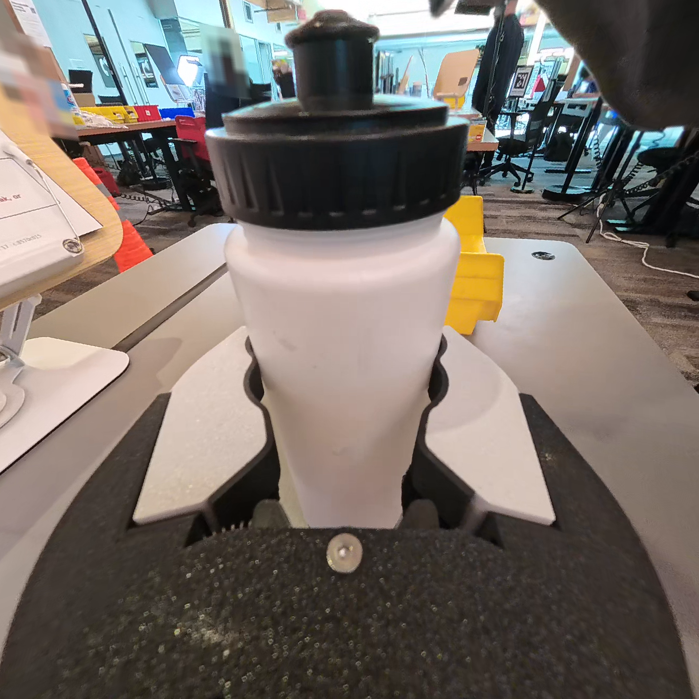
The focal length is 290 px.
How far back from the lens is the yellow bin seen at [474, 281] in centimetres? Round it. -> 29
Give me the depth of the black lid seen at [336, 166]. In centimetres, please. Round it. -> 5
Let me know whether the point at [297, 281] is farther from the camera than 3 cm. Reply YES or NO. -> YES
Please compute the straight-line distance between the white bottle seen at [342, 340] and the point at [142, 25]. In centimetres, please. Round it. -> 793
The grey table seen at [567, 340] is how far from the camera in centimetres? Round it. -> 33
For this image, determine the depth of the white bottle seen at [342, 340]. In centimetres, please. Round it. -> 8
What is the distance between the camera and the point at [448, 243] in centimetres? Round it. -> 8
